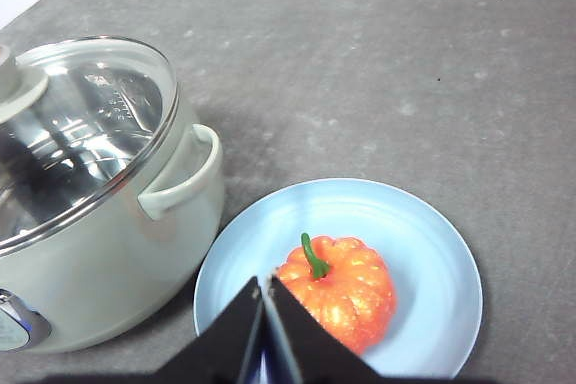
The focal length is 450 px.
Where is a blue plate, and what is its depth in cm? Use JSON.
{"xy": [436, 252], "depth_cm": 33.6}
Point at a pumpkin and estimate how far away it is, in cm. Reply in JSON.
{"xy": [346, 292], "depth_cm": 27.8}
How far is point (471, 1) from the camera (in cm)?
55.9
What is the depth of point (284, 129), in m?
0.480
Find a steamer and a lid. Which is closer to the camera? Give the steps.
Steamer: at (116, 261), depth ≈ 28.7 cm
Lid: at (87, 101), depth ≈ 41.3 cm
Depths: 28.7 < 41.3
Answer: steamer
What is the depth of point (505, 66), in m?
0.466
